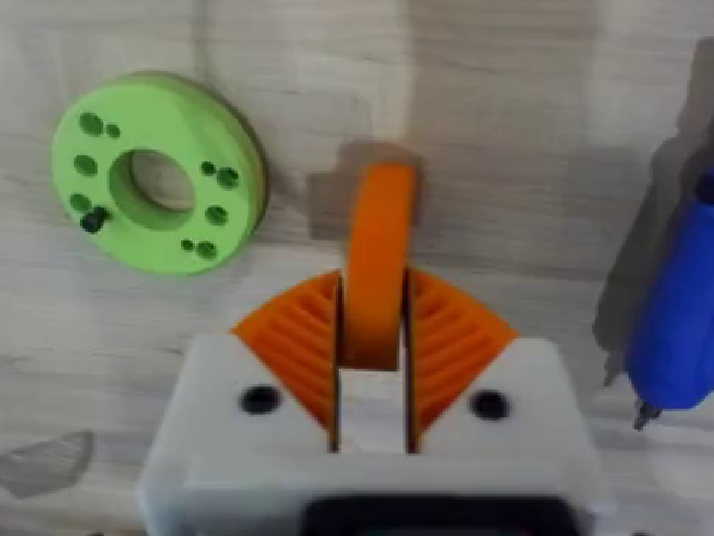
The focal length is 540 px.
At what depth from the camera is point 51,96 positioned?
0.774 ft

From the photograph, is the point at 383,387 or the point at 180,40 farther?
the point at 383,387

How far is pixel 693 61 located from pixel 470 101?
3.34 inches

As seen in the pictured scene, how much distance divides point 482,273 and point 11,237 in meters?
0.238

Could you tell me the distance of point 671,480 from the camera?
0.328m

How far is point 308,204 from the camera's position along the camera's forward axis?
25.2 cm

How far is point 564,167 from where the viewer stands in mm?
233

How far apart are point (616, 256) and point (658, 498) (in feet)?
0.600

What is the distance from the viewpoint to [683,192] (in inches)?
9.20

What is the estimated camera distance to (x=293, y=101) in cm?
22.8

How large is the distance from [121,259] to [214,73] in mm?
97

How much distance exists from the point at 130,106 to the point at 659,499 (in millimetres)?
368

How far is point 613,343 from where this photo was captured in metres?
0.279

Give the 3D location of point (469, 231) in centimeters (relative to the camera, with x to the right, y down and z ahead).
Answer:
(5.2, -1.7, 25.2)

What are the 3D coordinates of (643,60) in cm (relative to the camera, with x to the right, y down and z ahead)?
(11.0, -8.0, 20.8)

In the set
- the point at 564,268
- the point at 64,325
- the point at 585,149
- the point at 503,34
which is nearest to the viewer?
the point at 503,34

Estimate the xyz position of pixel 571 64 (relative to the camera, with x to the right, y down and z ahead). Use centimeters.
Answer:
(8.4, -8.0, 21.1)

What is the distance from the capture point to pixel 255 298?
28.4 centimetres

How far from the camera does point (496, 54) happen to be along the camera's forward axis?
0.211 meters

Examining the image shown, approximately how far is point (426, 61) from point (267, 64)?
6.4 centimetres

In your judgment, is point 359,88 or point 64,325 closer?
point 359,88

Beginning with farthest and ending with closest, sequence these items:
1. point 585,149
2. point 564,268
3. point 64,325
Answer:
point 64,325 → point 564,268 → point 585,149
